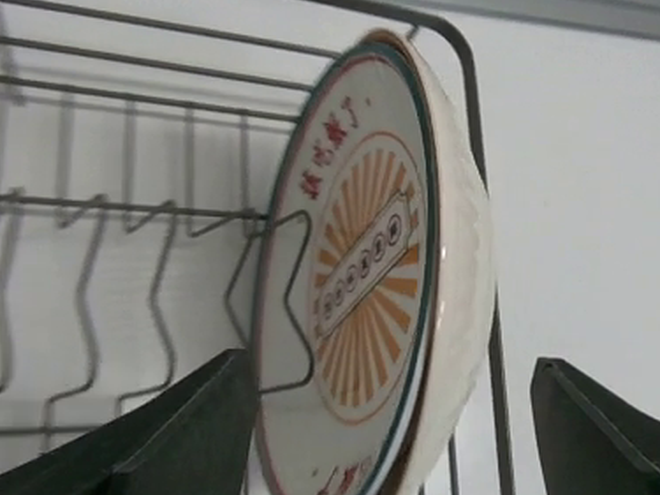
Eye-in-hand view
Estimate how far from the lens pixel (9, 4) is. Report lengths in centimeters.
39.4 centimeters
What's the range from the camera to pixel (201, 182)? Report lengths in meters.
0.403 meters
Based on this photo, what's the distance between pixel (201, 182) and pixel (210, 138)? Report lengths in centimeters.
2.8 centimeters
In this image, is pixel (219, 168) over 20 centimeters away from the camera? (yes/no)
yes
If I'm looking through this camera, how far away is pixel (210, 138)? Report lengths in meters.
0.411 meters
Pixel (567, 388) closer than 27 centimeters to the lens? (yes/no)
yes
